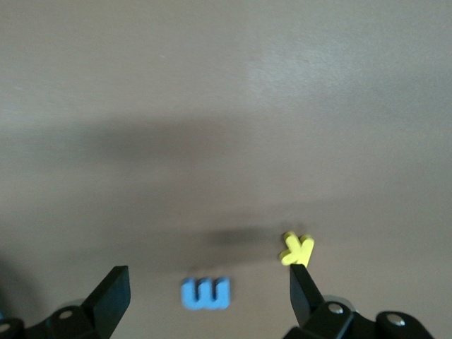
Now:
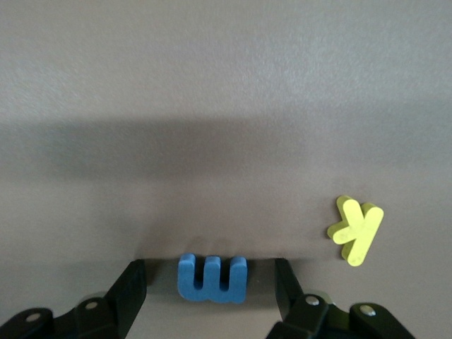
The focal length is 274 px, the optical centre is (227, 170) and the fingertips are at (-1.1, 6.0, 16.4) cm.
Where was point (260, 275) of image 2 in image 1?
[238, 287]
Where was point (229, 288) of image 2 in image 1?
[217, 299]
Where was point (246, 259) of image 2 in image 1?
[229, 278]
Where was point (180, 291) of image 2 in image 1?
[183, 304]
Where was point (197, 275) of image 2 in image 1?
[194, 292]
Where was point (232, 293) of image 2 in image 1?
[219, 302]
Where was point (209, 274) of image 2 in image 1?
[203, 291]
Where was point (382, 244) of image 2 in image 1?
[315, 263]
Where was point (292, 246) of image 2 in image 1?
[257, 267]
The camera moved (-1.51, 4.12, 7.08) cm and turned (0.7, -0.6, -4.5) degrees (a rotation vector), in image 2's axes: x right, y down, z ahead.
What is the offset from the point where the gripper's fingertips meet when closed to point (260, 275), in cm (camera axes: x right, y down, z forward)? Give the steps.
In image 1: (238, 287)
Lens distortion: small
Without the rotation = (238, 287) rotated by (-0.7, 0.6, 4.5) degrees = (232, 292)
Shift in x = 232 - 260 = -28 px
Pixels from centre = 232 - 227 = 5 px
Depth = (focal length × move right - pixels from centre × move ahead) / shift = (274 × (-1.51) - 5 × 7.08) / (-28) = (-413.74 - 35.4) / (-28) = -449.14 / (-28) = 16.0 cm
Right of the camera = (x - centre x) × depth / focal length = (260 - 227) × 16.0 / 274 = 1.9 cm
Down from the camera = (y - centre y) × depth / focal length = (275 - 170) × 16.0 / 274 = 6.1 cm
Offset = (right, down, depth) - fingertips = (1.9, 6.1, 16.0) - (-1.1, 6.0, 16.4) = (3.0, 0.1, -0.4) cm
Would closing now pinch that exact spot? maybe
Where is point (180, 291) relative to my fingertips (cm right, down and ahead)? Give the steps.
In image 1: (183, 304)
Lens distortion: small, but the parallax is too slight for a reliable depth
Depth ≈ 14.5 cm
Right of the camera = (x - centre x) × depth / focal length = (180 - 227) × 14.5 / 274 = -2.5 cm
Down from the camera = (y - centre y) × depth / focal length = (291 - 170) × 14.5 / 274 = 6.4 cm
Offset = (right, down, depth) - fingertips = (-2.5, 6.4, 14.5) - (-1.1, 6.0, 16.4) = (-1.4, 0.4, -1.9) cm
Would closing now pinch that exact spot? yes
